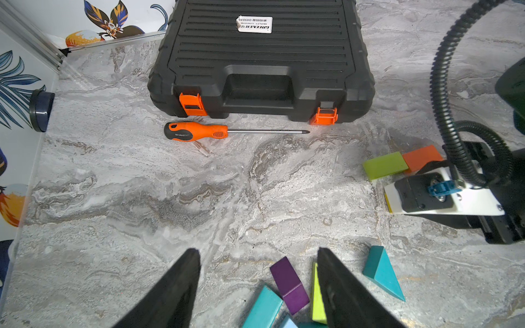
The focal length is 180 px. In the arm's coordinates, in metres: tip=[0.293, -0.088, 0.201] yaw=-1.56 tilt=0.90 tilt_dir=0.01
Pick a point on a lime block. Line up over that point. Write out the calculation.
Lime block: pixel (316, 301)
Going straight down, the gripper lands at: (259, 250)
Offset right in the picture: about 0.074 m
Offset up in the picture: about -0.057 m
Picture right, in the arm's axes = (cos(yaw), sin(yaw)) = (cos(-1.56), sin(-1.56)) = (0.011, -1.000)
Picture up, in the arm's axes = (-sin(yaw), cos(yaw)) = (1.000, 0.011)
Move = offset right * picture right + offset up * picture up = 0.074 * (0.011, -1.000) + (-0.057) * (1.000, 0.011) = (-0.056, -0.075) m
New position = tip + move = (0.293, -0.088) + (-0.056, -0.075) = (0.237, -0.163) m
Length of the move = sqrt((-0.056)^2 + (-0.075)^2) = 0.094 m
Already lined up (within 0.02 m)? 0.094 >= 0.02, so no
